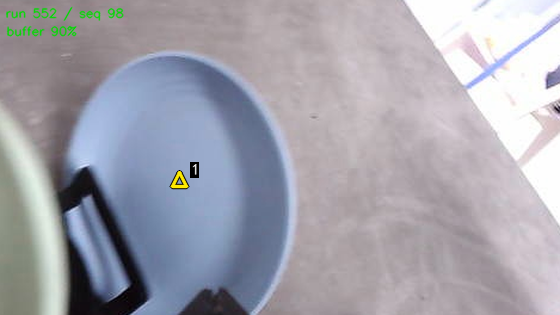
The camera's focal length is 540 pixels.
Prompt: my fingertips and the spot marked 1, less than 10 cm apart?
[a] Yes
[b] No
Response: b

